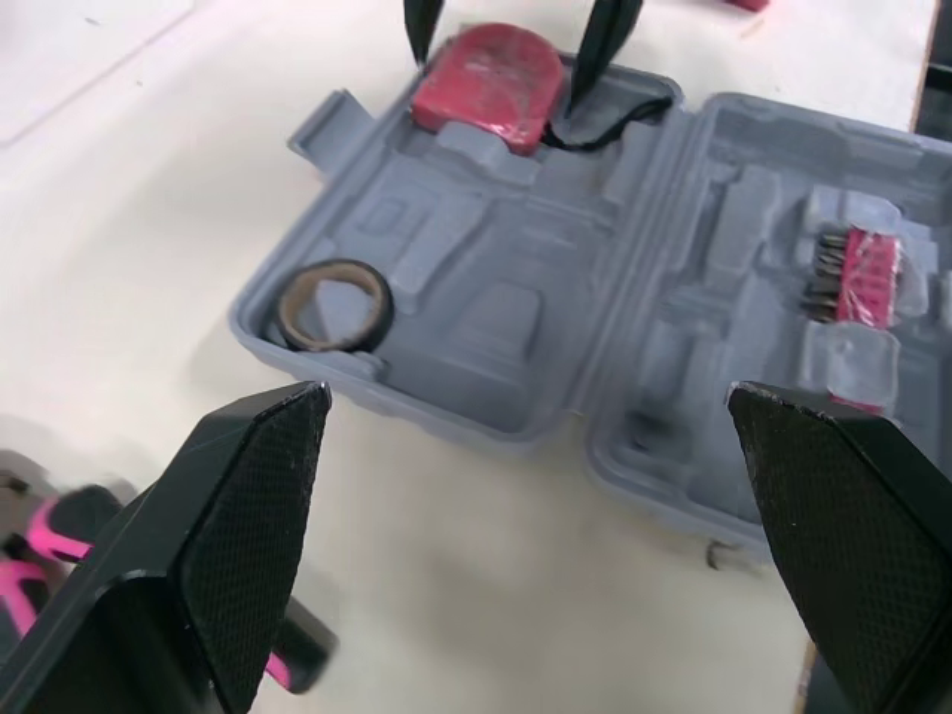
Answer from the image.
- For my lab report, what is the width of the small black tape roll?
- 1.7 in
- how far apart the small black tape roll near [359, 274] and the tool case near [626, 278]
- 4.0 in
